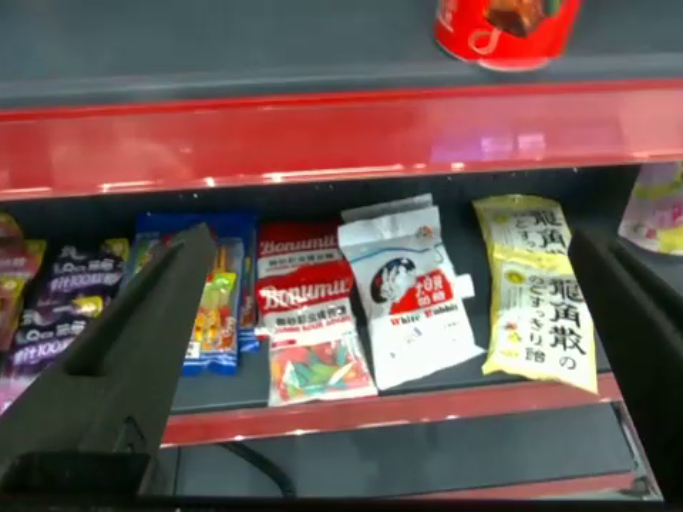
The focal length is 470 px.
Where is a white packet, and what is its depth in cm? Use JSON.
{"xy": [421, 339], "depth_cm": 57.1}
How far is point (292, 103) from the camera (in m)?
0.211
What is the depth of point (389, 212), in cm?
67.5
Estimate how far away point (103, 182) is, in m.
0.218
